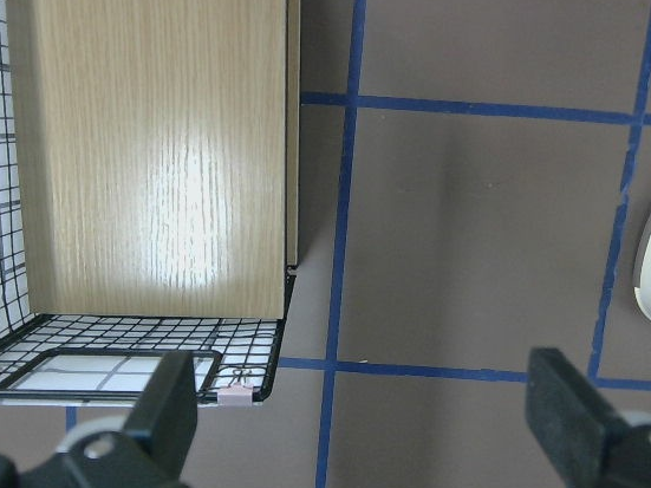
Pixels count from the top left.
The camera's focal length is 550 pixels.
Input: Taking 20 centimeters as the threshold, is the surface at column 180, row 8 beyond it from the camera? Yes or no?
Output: Yes.
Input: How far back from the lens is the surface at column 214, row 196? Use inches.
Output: 17.0 inches.
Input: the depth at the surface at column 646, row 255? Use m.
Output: 0.475 meters.
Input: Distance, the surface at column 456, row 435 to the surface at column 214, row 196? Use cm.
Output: 30.9 centimeters.
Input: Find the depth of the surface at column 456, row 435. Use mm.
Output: 511 millimeters.
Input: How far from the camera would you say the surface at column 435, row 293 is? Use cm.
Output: 49.1 centimeters.
